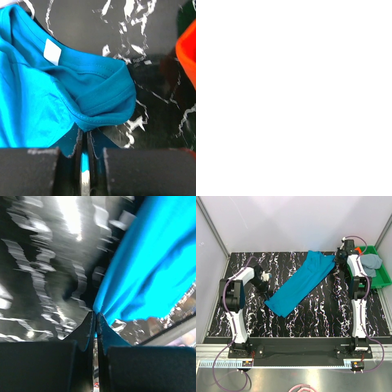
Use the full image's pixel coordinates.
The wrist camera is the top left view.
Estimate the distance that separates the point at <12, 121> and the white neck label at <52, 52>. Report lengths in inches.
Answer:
About 3.7 in.
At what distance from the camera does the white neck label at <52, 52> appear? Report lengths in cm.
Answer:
About 18.4 cm.
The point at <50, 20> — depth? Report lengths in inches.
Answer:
About 7.4 in.
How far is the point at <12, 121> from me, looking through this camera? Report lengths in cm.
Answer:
About 18.1 cm.
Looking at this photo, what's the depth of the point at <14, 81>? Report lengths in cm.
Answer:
About 18.5 cm.
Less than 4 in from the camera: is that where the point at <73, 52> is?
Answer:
No.
